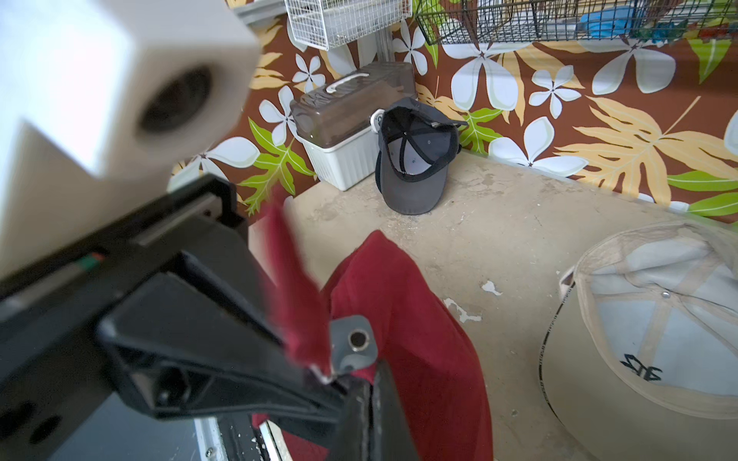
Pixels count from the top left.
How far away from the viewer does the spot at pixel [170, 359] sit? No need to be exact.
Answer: The camera is 3 inches from the spot at pixel [170, 359].
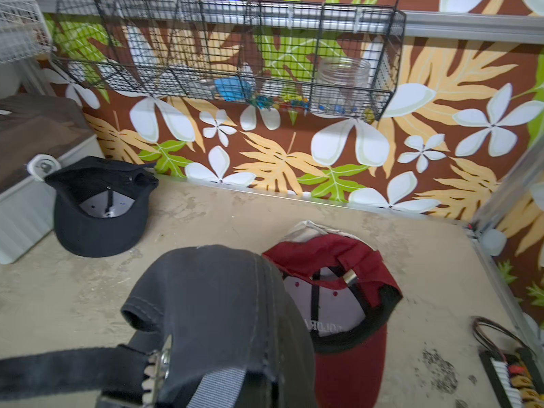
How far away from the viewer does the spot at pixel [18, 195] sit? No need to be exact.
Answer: The camera is 18 inches from the spot at pixel [18, 195].
